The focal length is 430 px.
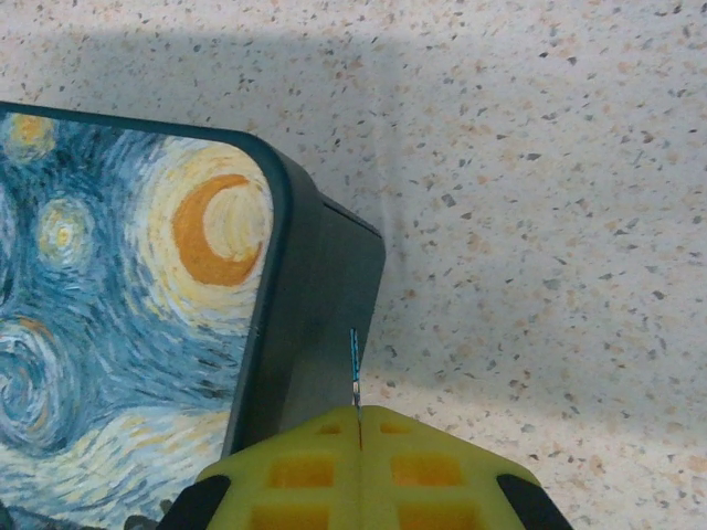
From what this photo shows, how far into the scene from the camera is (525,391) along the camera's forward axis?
0.418ft

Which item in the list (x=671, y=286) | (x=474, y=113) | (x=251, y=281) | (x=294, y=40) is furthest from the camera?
(x=294, y=40)

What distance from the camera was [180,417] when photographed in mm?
76

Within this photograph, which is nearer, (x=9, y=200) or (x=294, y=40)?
(x=9, y=200)

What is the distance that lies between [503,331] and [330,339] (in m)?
0.055

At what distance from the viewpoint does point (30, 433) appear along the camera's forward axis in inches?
3.44

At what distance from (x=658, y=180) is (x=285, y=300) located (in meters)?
0.112

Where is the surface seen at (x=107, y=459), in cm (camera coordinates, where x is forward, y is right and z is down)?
(8.1, -4.7, 3.6)

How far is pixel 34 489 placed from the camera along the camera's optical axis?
0.086 m

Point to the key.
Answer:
(355, 370)

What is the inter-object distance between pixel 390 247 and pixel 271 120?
0.220ft

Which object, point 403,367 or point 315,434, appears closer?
point 315,434

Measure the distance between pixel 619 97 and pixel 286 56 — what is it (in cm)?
11.3

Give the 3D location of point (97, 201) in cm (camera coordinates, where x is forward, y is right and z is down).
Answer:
(8.5, -5.1, -1.3)

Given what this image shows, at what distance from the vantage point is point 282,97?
0.527 ft

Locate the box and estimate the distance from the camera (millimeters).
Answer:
(133, 276), 81 millimeters

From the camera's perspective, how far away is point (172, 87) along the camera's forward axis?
0.580 feet

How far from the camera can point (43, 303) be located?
8.8cm

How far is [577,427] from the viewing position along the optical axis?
0.123 meters
